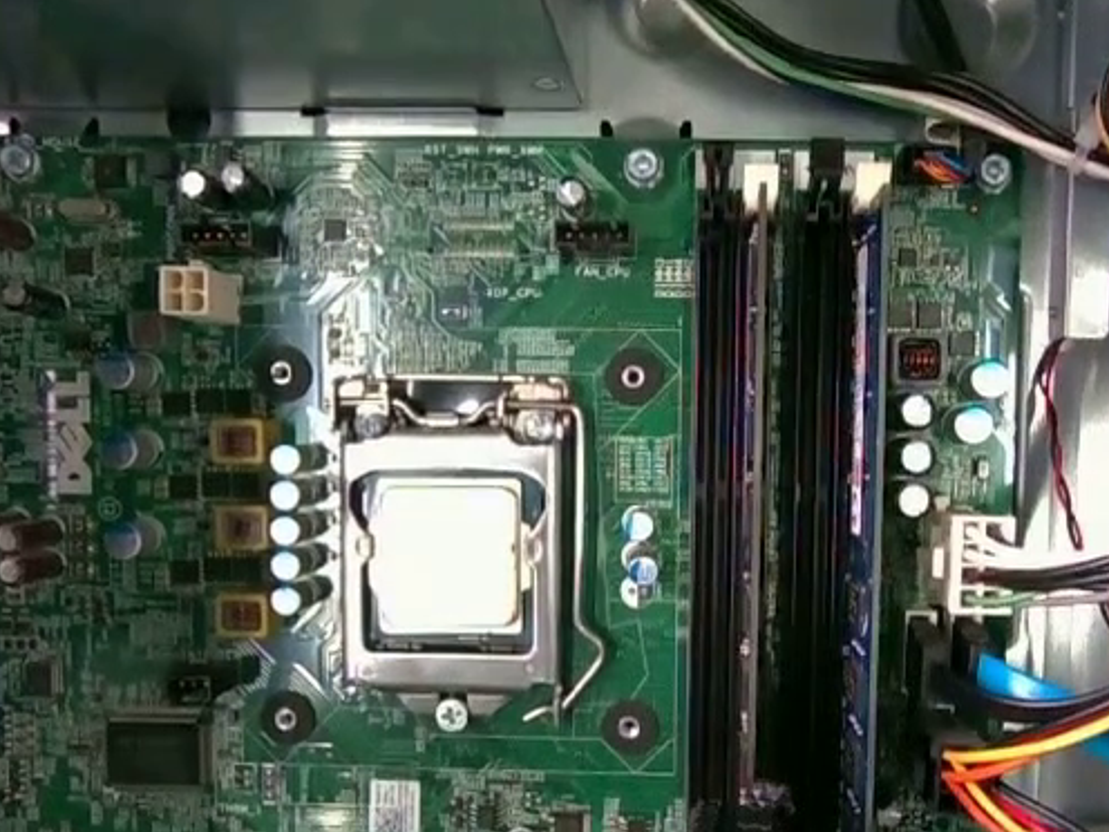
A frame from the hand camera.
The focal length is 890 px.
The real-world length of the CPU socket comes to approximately 6.7 cm.
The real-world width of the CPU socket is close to 4.6 cm.
